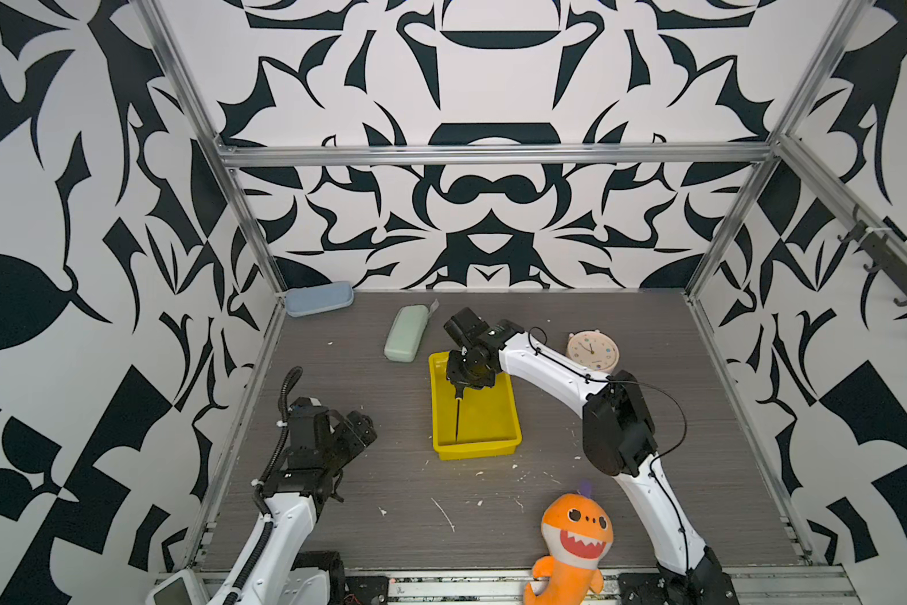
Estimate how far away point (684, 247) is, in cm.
117.0
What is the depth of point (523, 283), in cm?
127.0
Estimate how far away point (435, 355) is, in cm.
100.7
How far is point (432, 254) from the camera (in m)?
1.188
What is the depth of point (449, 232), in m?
1.141
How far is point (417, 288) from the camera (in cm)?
127.4
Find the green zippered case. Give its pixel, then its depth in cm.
(405, 338), 108.5 cm
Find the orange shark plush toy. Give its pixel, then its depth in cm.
(575, 525), 75.1 cm
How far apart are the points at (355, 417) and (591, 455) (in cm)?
42.3
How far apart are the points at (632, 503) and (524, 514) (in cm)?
25.3
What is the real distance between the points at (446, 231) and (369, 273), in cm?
26.4
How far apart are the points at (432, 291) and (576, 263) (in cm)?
41.7
